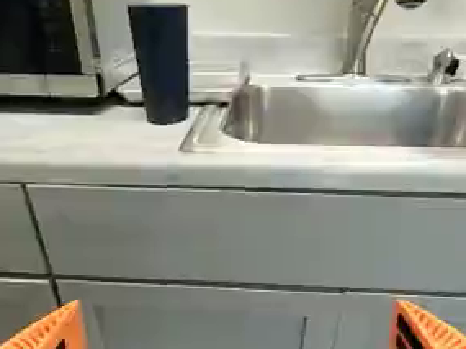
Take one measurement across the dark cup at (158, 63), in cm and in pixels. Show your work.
Real span ≈ 7.7 cm
Edges: (137, 64), (188, 62)
Apparent span = √((188 - 137)² + (64 - 62)²) = 51 px
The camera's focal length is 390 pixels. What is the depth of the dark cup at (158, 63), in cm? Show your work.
Distance from the camera = focal length · real span / apparent span = 390 · 7.7 / 51 = 58.9 cm
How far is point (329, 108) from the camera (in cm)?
89.1
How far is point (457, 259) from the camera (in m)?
0.522
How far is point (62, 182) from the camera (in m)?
0.515
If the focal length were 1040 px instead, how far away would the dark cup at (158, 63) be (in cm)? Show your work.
Distance from the camera = focal length · real span / apparent span = 1040 · 7.7 / 51 = 157.0 cm
